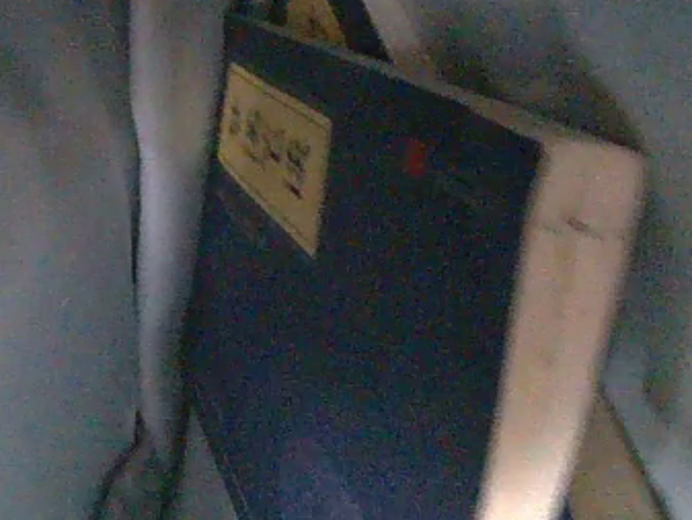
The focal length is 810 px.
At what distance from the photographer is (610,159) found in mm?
101

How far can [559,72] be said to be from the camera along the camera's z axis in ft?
0.424

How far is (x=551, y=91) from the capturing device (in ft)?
0.427

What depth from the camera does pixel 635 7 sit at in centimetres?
11.9

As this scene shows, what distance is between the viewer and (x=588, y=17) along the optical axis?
125 millimetres

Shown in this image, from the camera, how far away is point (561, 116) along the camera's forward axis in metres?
0.129

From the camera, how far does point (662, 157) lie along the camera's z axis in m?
0.115

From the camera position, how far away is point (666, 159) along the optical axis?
0.115 metres

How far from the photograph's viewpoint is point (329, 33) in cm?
16.6

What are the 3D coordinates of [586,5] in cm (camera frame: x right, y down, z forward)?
(3.5, -3.7, 12.5)
